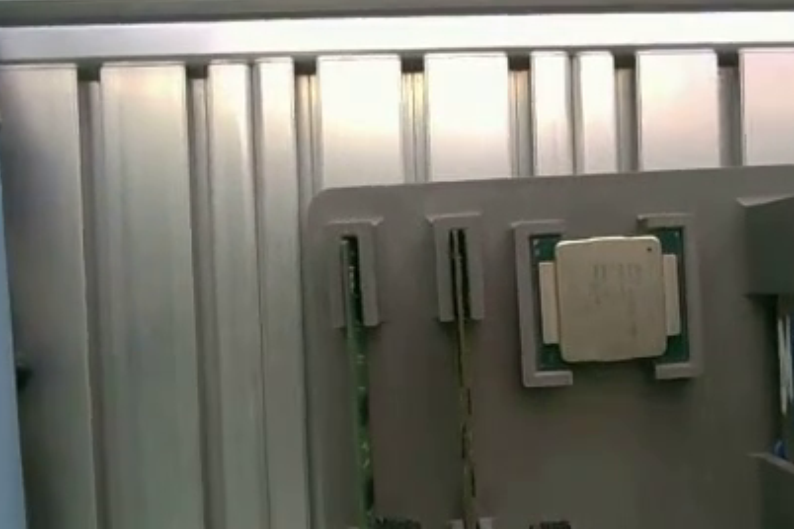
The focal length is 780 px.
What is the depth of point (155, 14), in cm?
28.9
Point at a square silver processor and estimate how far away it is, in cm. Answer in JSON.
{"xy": [609, 277], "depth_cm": 27.2}
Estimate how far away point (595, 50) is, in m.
0.293
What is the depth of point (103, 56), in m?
0.284
